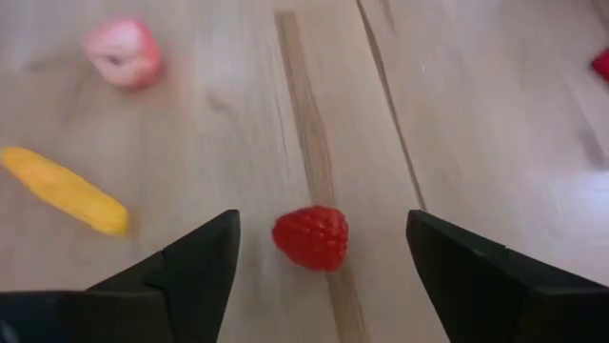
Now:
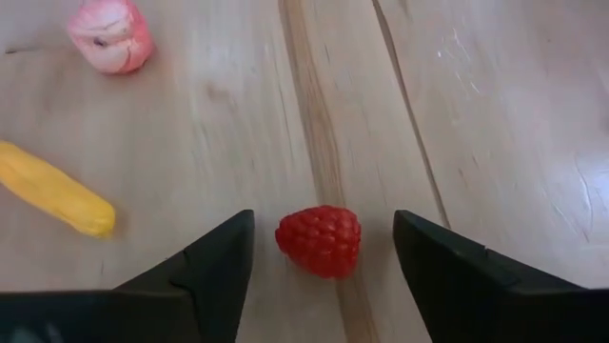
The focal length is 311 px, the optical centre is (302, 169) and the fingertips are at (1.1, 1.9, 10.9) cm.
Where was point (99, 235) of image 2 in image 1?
[114, 233]
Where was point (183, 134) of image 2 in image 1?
[188, 142]
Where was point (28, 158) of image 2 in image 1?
[51, 165]
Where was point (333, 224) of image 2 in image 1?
[323, 222]
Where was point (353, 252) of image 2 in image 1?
[341, 247]
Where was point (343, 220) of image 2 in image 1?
[331, 219]
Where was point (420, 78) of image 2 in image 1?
[406, 91]
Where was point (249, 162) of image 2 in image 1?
[248, 166]
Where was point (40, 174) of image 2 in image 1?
[61, 180]
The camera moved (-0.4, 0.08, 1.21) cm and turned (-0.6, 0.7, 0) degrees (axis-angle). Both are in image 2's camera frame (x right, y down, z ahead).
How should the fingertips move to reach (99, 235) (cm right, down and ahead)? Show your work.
In image 1: (114, 233)
Lens distortion: small
Without the rotation = (114, 233) rotated by (0.6, -0.7, 0) degrees = (109, 230)
Shift in x = 109 − 99 = 10 px
Pixels from centre = 109 − 302 = -193 px
Depth = (focal length × move right − pixels from centre × move ahead) ÷ shift = (311 × (-0.4) − (-193) × 1.21) ÷ 10 = (-124.4 − (-233.53)) ÷ 10 = 109.13 ÷ 10 = 10.9 cm
Right of the camera = (x − centre x) × depth ÷ focal length = (99 − 302) × 10.9 ÷ 311 = -7.1 cm
Down from the camera = (y − centre y) × depth ÷ focal length = (235 − 169) × 10.9 ÷ 311 = 2.3 cm
Offset = (right, down, depth) − fingertips = (-7.1, 2.3, 10.9) − (1.1, 1.9, 10.9) = (-8.2, 0.4, 0.0) cm
Would closing now pinch that exact spot? no
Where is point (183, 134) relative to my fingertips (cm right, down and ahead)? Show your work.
In image 1: (188, 142)
Lens distortion: small
Without the rotation = (188, 142) rotated by (0.6, -0.7, 0) degrees = (184, 139)
Shift in y = 139 − 134 = 5 px, too small to triangulate
Depth by eye ≈ 12.6 cm
Right of the camera = (x − centre x) × depth ÷ focal length = (183 − 302) × 12.6 ÷ 311 = -4.8 cm
Down from the camera = (y − centre y) × depth ÷ focal length = (134 − 169) × 12.6 ÷ 311 = -1.4 cm
Offset = (right, down, depth) − fingertips = (-4.8, -1.4, 12.6) − (1.1, 1.9, 10.9) = (-5.9, -3.3, 1.7) cm
Would closing now pinch that exact spot? no
